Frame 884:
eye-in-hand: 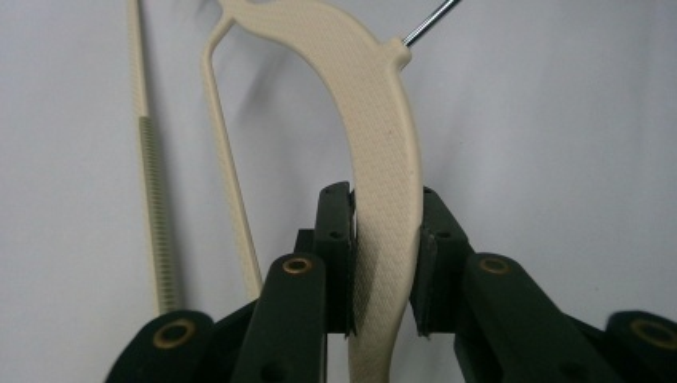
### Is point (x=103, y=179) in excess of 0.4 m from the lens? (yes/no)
No

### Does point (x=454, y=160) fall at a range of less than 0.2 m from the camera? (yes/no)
Yes

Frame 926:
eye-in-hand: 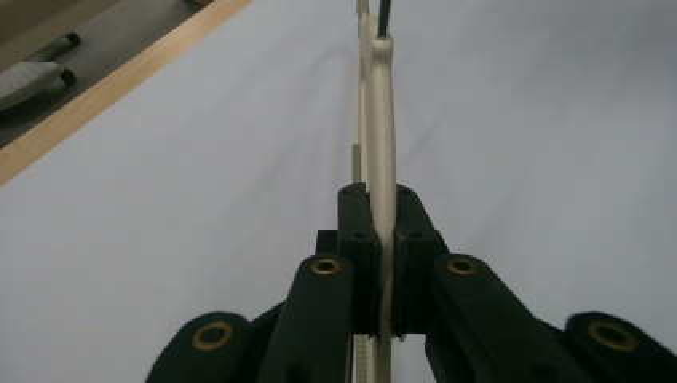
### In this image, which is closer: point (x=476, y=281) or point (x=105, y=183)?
Point (x=476, y=281)

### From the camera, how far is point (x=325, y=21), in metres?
Approx. 0.348 m

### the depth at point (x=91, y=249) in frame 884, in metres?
Approx. 0.160 m

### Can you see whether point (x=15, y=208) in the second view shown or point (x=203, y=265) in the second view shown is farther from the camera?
Point (x=15, y=208) in the second view shown

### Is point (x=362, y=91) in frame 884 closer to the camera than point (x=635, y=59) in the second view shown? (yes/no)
Yes

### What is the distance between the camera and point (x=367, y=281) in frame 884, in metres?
Approx. 0.079 m

